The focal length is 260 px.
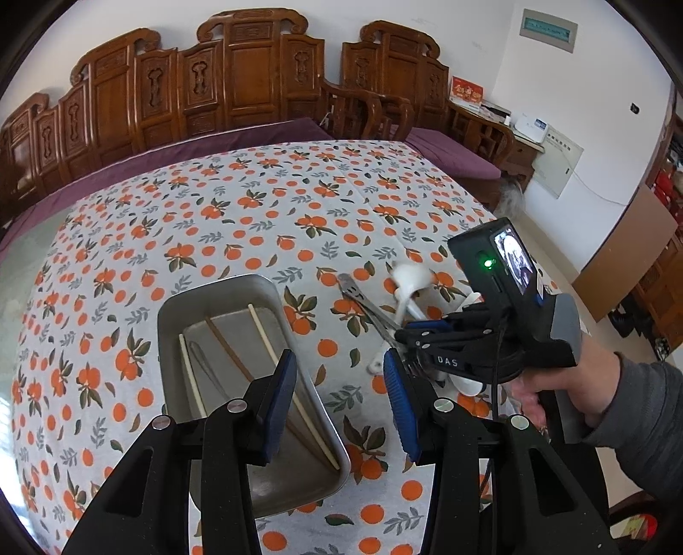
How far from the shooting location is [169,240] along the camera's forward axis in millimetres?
338

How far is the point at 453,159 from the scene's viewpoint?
94.8 cm

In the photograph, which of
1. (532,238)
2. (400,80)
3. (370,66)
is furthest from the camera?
(532,238)

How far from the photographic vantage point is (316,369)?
0.828 feet

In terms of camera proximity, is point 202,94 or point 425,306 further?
point 202,94

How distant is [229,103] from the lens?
89.6 centimetres

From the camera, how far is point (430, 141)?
105.6cm

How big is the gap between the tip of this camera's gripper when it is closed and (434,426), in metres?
0.069

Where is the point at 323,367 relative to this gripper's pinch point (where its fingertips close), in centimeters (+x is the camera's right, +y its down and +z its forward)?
(-1.7, 4.2, 12.4)

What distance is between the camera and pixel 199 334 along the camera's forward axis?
251 mm

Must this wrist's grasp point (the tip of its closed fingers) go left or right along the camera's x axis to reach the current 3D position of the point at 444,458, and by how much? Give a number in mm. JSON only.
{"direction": "right", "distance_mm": 27}

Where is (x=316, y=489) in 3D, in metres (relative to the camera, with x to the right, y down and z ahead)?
(-0.021, 0.171, 0.177)

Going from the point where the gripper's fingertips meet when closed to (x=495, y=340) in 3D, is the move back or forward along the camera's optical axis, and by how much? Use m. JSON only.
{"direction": "forward", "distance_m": 0.019}

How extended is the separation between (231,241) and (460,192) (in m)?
0.515

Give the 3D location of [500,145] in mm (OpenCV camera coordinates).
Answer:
(830, -752, 1026)

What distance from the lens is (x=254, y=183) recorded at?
1.493 ft

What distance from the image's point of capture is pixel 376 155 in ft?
2.011

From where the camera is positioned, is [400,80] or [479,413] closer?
[479,413]

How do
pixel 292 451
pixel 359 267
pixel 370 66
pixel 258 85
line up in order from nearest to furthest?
pixel 292 451, pixel 359 267, pixel 258 85, pixel 370 66

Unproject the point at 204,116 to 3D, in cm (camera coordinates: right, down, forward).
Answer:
(-62.5, -79.3, 88.4)

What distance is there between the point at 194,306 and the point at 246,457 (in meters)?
0.217

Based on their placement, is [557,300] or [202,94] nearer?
[557,300]

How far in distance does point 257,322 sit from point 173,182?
0.421 meters

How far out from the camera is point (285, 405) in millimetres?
97

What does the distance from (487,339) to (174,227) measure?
1.453 ft

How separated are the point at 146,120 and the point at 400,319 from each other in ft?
4.391

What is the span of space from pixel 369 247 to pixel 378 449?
267 mm
